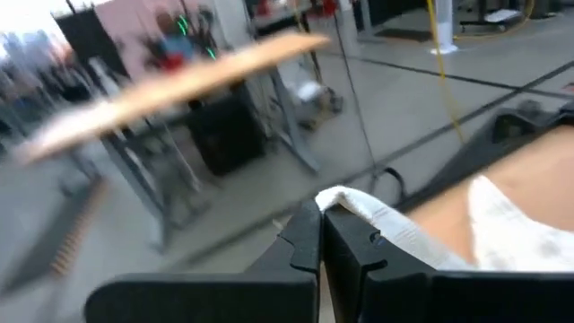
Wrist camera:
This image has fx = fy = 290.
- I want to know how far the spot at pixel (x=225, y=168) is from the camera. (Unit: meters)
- Approximately 2.445 meters.
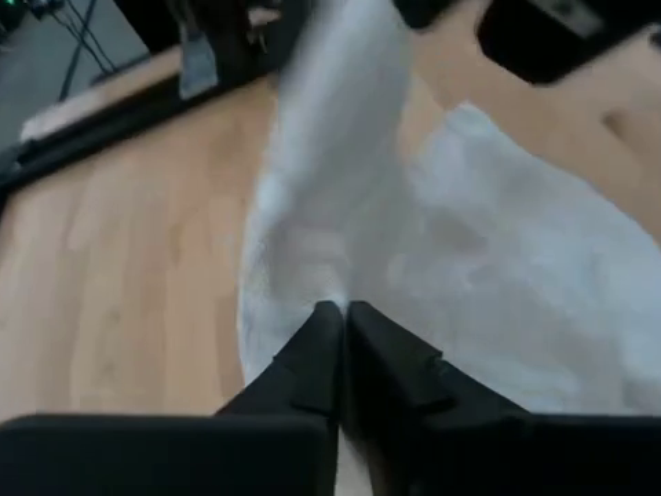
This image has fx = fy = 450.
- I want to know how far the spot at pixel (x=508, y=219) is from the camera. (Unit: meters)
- Approximately 0.284 meters.
